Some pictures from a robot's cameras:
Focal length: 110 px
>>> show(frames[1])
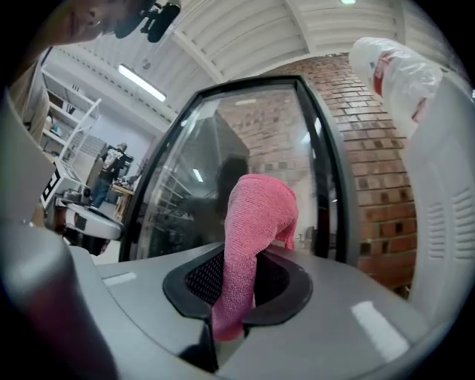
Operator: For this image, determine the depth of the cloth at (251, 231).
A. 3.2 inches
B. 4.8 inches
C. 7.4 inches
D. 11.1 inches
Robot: A.
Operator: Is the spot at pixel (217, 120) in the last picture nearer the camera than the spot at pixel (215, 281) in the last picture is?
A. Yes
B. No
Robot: B.
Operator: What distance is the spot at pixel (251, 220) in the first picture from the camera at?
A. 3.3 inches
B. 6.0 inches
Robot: A.
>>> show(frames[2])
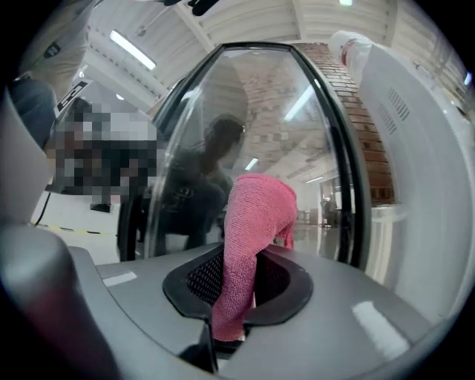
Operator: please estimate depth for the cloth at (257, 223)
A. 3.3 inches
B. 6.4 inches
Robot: A.
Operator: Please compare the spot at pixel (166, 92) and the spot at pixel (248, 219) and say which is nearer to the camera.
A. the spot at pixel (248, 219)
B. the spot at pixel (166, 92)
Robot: A.
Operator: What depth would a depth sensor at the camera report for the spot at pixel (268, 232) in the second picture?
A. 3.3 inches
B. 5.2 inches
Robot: A.
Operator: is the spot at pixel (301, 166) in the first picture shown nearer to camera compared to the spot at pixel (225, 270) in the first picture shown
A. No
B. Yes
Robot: A.
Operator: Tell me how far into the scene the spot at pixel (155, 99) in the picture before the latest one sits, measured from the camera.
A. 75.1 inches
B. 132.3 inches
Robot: A.
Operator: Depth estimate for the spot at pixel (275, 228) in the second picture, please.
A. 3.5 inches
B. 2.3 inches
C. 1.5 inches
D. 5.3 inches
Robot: A.
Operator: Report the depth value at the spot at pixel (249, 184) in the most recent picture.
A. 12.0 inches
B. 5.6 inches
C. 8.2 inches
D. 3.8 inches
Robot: D.
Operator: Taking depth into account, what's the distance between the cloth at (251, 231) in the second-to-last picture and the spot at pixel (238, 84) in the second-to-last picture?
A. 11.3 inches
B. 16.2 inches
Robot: B.
